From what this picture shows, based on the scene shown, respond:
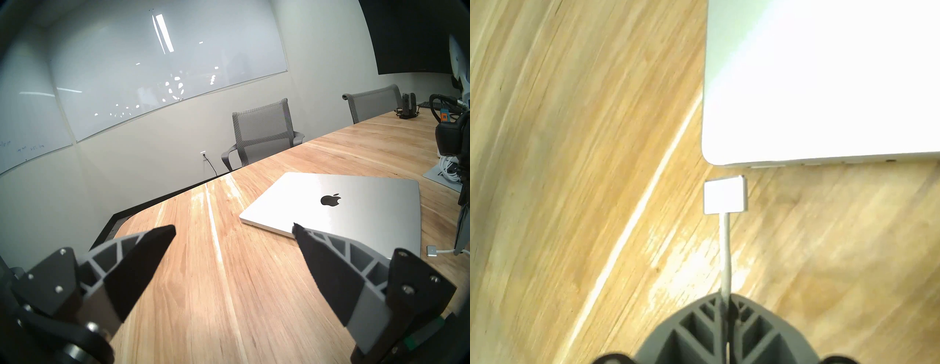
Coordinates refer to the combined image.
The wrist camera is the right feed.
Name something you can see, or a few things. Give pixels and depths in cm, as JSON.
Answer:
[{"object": "closed silver MacBook", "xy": [905, 46], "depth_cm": 10.0}]

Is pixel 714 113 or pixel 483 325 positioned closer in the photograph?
pixel 714 113

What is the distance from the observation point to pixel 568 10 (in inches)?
10.00

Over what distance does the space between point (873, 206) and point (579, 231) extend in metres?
0.17

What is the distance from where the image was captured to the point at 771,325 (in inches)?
3.54

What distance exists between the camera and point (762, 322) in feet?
0.31

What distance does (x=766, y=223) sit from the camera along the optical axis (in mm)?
138

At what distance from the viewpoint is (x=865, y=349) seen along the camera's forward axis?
0.11 meters

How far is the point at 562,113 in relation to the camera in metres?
0.24

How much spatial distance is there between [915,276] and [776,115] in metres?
0.08

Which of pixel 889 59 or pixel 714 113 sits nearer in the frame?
pixel 889 59

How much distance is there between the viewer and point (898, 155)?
0.329ft

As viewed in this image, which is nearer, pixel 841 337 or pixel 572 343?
pixel 841 337

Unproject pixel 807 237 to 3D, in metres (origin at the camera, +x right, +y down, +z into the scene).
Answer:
(0.041, 0.022, 0.128)

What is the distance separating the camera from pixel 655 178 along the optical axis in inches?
7.00

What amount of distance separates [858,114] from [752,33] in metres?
0.06

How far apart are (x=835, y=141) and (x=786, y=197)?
0.03 metres

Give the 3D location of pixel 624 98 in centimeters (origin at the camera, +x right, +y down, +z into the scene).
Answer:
(-4.9, -5.0, 20.0)
